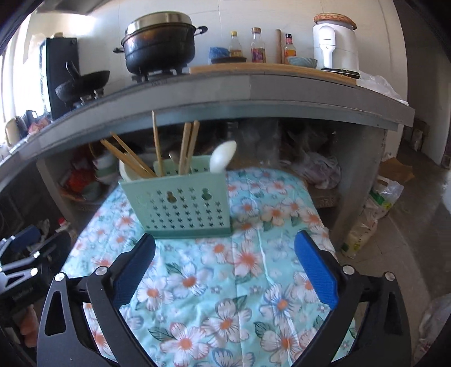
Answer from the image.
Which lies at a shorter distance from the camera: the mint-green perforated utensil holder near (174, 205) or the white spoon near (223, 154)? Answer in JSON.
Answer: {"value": "white spoon"}
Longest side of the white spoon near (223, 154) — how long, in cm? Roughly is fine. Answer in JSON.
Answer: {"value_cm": 6}
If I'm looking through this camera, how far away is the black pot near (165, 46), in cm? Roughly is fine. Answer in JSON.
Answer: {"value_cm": 40}
